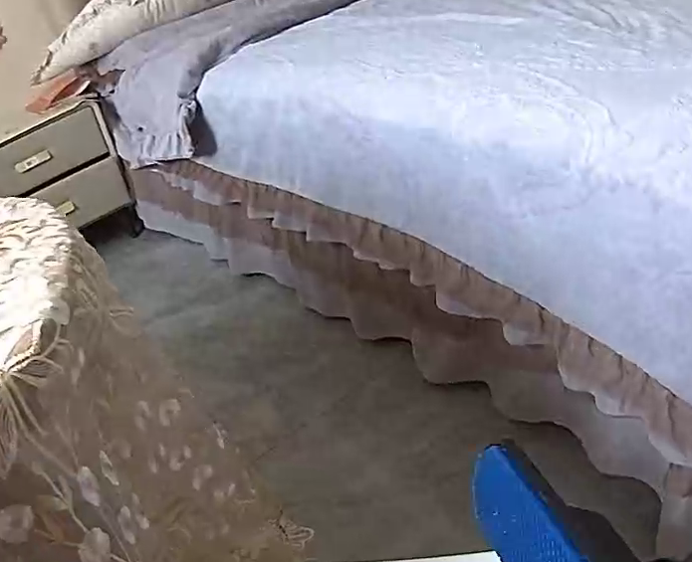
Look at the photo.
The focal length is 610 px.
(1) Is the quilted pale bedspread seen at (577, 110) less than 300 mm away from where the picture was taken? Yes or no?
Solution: No.
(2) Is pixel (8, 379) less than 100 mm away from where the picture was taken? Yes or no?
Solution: No.
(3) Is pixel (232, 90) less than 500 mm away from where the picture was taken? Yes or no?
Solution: No.
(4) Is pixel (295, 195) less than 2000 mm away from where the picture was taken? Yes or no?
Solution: Yes.
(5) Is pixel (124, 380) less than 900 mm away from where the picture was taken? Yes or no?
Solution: Yes.
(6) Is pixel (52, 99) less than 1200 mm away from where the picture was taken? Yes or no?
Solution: No.
